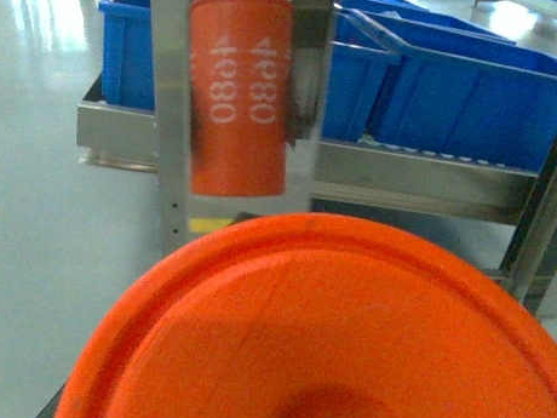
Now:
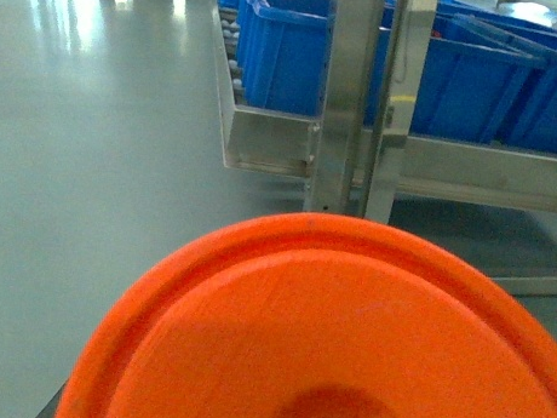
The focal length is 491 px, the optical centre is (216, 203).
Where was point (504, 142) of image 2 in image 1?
[374, 140]
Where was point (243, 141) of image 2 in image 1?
[91, 137]
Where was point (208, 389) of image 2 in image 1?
moved
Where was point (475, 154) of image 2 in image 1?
[332, 151]
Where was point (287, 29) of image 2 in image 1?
[129, 24]
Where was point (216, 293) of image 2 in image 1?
moved
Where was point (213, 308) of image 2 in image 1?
moved
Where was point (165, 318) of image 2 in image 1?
moved
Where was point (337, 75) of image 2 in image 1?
[162, 70]
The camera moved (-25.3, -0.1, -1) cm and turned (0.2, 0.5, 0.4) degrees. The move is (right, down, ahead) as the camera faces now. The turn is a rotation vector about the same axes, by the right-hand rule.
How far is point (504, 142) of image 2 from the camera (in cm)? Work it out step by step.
Match in image 1: (374, 140)
Lens distortion: small
Corrected for the turn = (374, 140) rotated by (-0.2, -0.5, -0.4) degrees = (369, 141)
Shift in x = 369 - 504 = -135 px
Pixels from centre = 369 - 216 = 153 px
Depth = (focal length · move right - pixels from centre · move ahead) / shift = (491 · (-25.3) - 153 · (-1)) / (-135) = (-12422.3 - (-153)) / (-135) = -12269.3 / (-135) = 90.9 cm
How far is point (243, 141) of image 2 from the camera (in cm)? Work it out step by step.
Match in image 1: (91, 137)
Lens distortion: small
Corrected for the turn = (91, 137) rotated by (-0.2, -0.5, -0.4) degrees = (86, 139)
Shift in x = 86 - 243 = -157 px
Pixels from centre = 86 - 216 = -130 px
Depth = (focal length · move right - pixels from centre · move ahead) / shift = (491 · (-25.3) - (-130) · (-1)) / (-157) = (-12422.3 - 130) / (-157) = -12552.3 / (-157) = 80.0 cm
